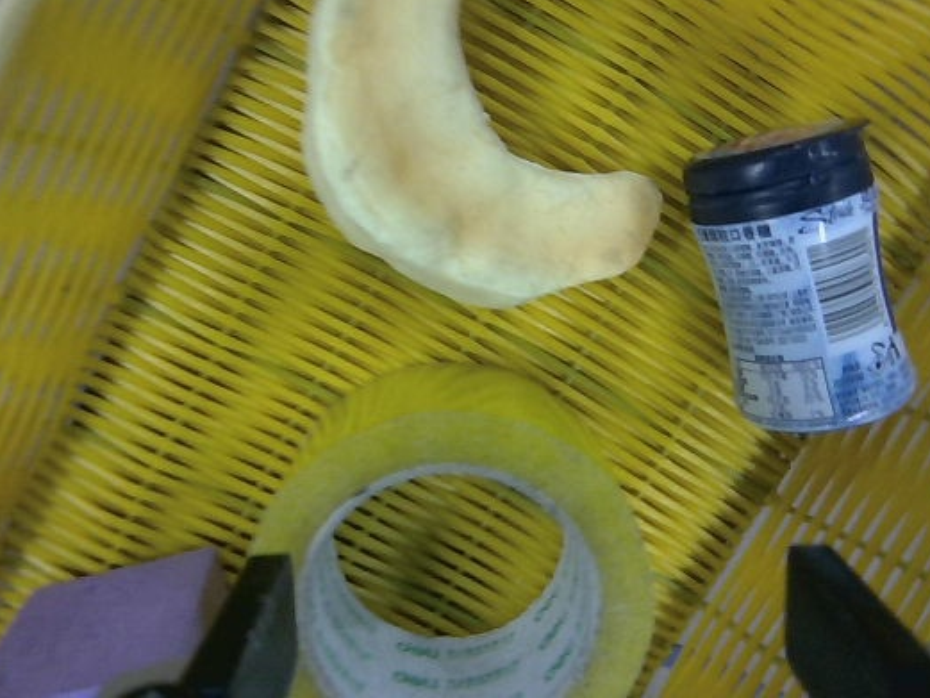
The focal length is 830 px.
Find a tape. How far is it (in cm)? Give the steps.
Pixel: (436, 420)
Opposite edges: (259, 531), (638, 531)
Span in the image = 638 − 259 = 379 px
Actual span ≈ 9.8 cm
Distance from the camera = focal length × actual span ÷ span in the image = 830 × 9.8 ÷ 379 = 21.5 cm
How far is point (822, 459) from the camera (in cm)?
26.4
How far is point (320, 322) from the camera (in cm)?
26.0
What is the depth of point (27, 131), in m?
0.199
